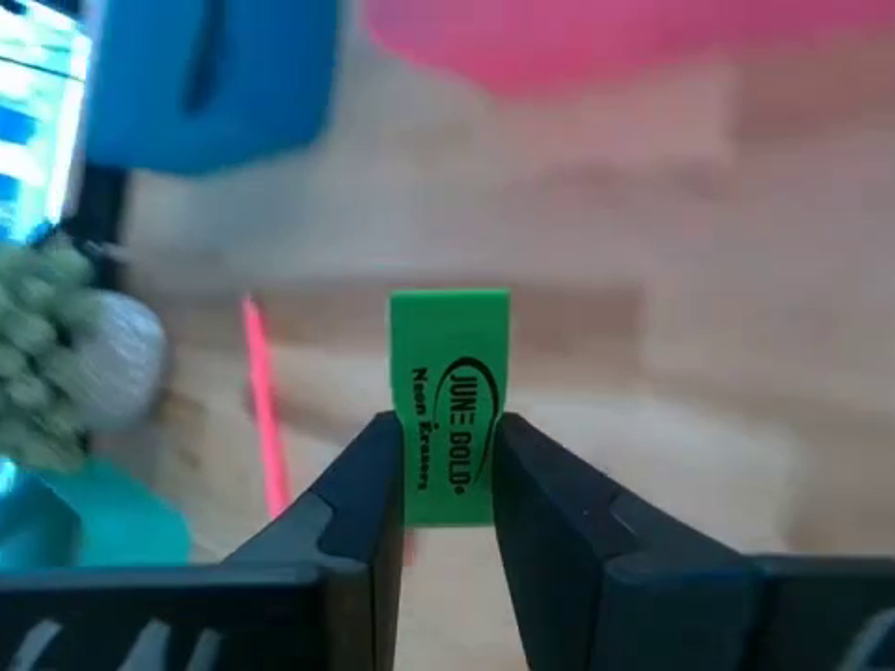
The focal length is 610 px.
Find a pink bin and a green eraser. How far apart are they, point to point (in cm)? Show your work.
Pink bin: at (523, 45), depth ≈ 25.5 cm
Green eraser: at (448, 323), depth ≈ 9.3 cm
Gap across the image ≈ 13.0 cm
Depth gap = 25.5 − 9.3 = 16.2 cm
Straight-line distance = √(gap across the image² + depth gap²) = √(13.0² + 16.2²) = 20.8 cm
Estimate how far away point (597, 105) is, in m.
0.23
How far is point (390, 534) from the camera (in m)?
0.07
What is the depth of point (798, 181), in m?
0.18
